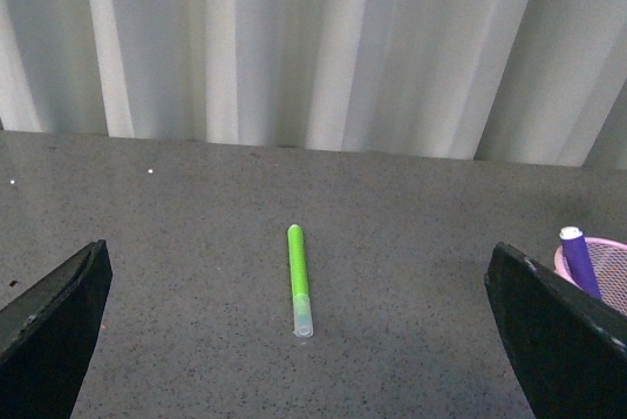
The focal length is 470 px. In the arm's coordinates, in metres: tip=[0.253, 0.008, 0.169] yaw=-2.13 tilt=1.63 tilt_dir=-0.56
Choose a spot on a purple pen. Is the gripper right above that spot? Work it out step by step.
Purple pen: at (573, 243)
Spot straight below the gripper: below the picture
Error right in the picture ≈ 0.242 m
Error up in the picture ≈ 0.208 m
Picture right, in the arm's axes = (cos(yaw), sin(yaw)) = (cos(-2.13), sin(-2.13)) = (-0.531, -0.848)
Picture up, in the arm's axes = (-sin(yaw), cos(yaw)) = (0.848, -0.531)
Move = error right × picture right + error up × picture up = 0.242 × (-0.531, -0.848) + 0.208 × (0.848, -0.531) = (0.048, -0.316) m
Target = tip + move = (0.253, 0.008) + (0.048, -0.316) = (0.301, -0.308) m
Length of the move = √(0.048² + (-0.316)²) = 0.320 m
Lined up (within 0.02 m)? 0.320 ≥ 0.02, so no
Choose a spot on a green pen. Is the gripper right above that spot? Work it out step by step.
Green pen: at (300, 288)
Spot straight below the gripper: below the picture
Error right in the picture ≈ 0.044 m
Error up in the picture ≈ 0.256 m
Picture right, in the arm's axes = (cos(yaw), sin(yaw)) = (cos(-2.13), sin(-2.13)) = (-0.531, -0.848)
Picture up, in the arm's axes = (-sin(yaw), cos(yaw)) = (0.848, -0.531)
Move = error right × picture right + error up × picture up = 0.044 × (-0.531, -0.848) + 0.256 × (0.848, -0.531) = (0.194, -0.173) m
Target = tip + move = (0.253, 0.008) + (0.194, -0.173) = (0.447, -0.165) m
Length of the move = √(0.194² + (-0.173)²) = 0.260 m
Lined up (within 0.02 m)? 0.260 ≥ 0.02, so no
